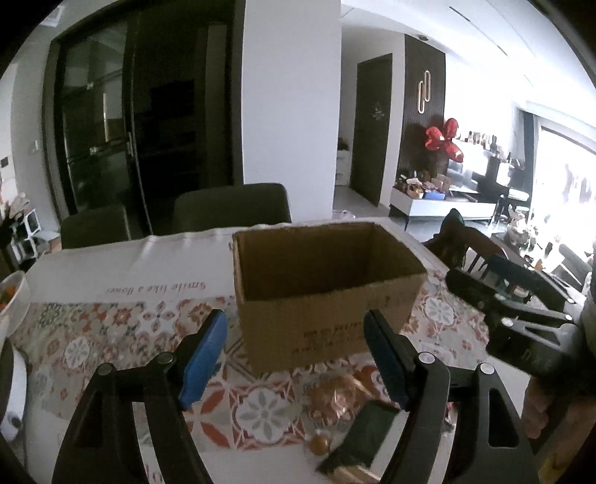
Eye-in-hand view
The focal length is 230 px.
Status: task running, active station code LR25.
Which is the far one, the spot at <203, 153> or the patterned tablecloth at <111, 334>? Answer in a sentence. Checking the spot at <203, 153> against the patterned tablecloth at <111, 334>, the farther from the camera turns out to be the spot at <203, 153>.
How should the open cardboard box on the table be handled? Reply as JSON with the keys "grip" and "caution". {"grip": "pinch one of the upright side walls near the top edge", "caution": "squeeze gently so the cardboard does not crumple"}
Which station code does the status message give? The active station code is LR25.
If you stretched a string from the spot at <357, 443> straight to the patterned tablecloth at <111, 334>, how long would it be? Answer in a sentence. In the real scene, the spot at <357, 443> and the patterned tablecloth at <111, 334> are separated by 44.1 cm, point to point.
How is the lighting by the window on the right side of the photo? Very bright and overexposed
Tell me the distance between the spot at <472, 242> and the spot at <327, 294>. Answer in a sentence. From the spot at <472, 242> to the spot at <327, 294> it is 65.5 cm.
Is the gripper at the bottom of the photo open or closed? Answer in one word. Open
